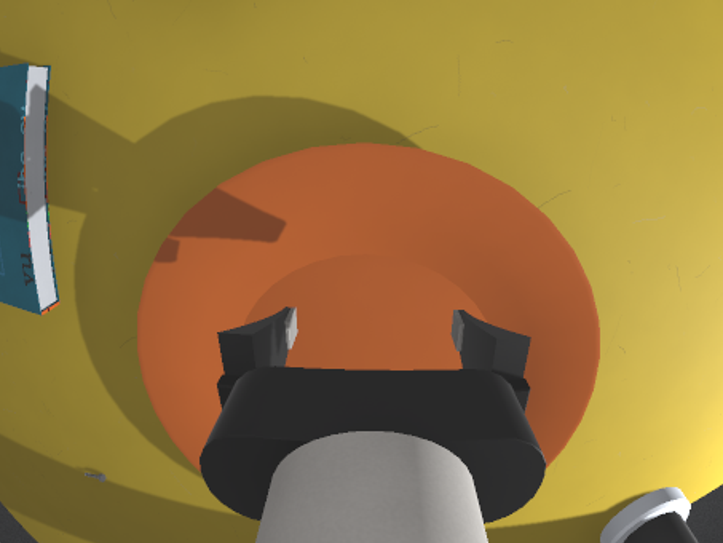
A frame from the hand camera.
### Estimate the distance between the camera and the plate at (366, 280).
(1) 623 mm (2) 115 mm (3) 355 mm (4) 203 mm
4

### Find the depth of the point at (541, 253).
(1) 390 mm (2) 178 mm
2

### Estimate the distance between the camera and the point at (436, 277).
(1) 940 mm (2) 335 mm (3) 561 mm (4) 200 mm
4

### Say the depth of the point at (533, 245).
(1) 355 mm (2) 177 mm (3) 251 mm (4) 503 mm
2

### How far back from the lens is the point at (675, 103)?
(1) 165 mm (2) 301 mm (3) 1002 mm (4) 549 mm
1

### The point at (436, 277) to the plate at (366, 280), how far?
(1) 34 mm (2) 16 mm (3) 75 mm
1

### Out of the point at (355, 51) and the point at (187, 376), which is closer in?
(1) the point at (355, 51) (2) the point at (187, 376)
1

### Need depth of the point at (34, 126) from the camera.
(1) 352 mm (2) 1392 mm (3) 700 mm (4) 177 mm
4

